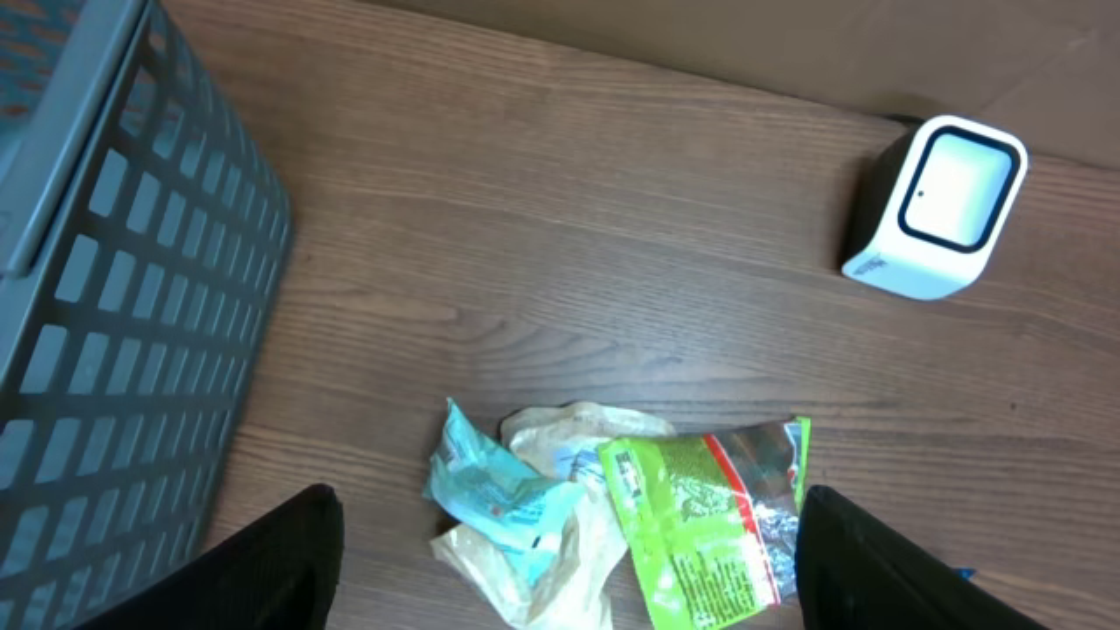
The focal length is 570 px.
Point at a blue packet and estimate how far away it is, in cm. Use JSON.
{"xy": [515, 504], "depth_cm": 37.2}
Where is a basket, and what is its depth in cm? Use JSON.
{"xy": [146, 212], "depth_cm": 25.1}
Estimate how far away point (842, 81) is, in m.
0.49
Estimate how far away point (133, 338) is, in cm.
26.2
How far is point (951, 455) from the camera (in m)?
0.47
